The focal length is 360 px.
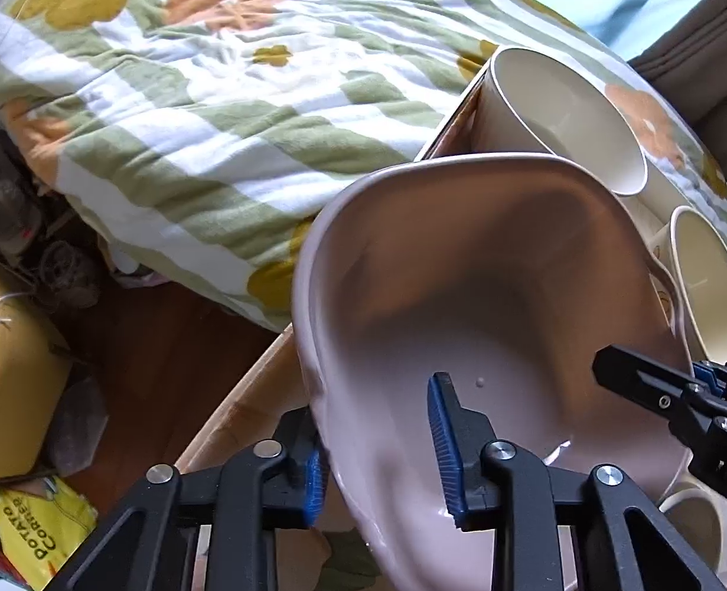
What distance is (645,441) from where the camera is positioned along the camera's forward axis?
113 millimetres

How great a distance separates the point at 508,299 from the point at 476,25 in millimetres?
725

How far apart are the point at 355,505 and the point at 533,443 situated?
0.339ft

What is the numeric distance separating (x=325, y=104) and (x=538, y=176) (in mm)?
368

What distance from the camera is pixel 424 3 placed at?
22.54 inches

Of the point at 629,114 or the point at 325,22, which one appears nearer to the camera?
the point at 325,22

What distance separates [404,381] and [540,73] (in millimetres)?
200

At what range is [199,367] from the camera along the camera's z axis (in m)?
0.784

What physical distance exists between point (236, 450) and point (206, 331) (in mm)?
778

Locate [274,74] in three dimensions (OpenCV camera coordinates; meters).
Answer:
(-0.131, -0.313, 0.438)

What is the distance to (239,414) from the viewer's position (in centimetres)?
10.8

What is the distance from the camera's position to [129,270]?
0.718 meters

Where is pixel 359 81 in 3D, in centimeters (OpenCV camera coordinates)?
(-1.0, -29.3, 43.8)

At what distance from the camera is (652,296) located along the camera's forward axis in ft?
0.398

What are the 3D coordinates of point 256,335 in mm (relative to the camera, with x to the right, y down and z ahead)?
(-253, 94, 831)

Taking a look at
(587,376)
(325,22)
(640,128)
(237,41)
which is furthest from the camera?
(640,128)

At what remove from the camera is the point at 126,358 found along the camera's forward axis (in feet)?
2.473

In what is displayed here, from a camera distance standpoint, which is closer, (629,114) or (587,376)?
(587,376)

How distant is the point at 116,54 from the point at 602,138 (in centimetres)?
64.4

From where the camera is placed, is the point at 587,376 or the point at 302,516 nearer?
the point at 302,516

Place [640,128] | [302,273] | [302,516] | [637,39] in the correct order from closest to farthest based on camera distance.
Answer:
1. [302,516]
2. [302,273]
3. [640,128]
4. [637,39]

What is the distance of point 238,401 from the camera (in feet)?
0.353

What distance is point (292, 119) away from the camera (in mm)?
393
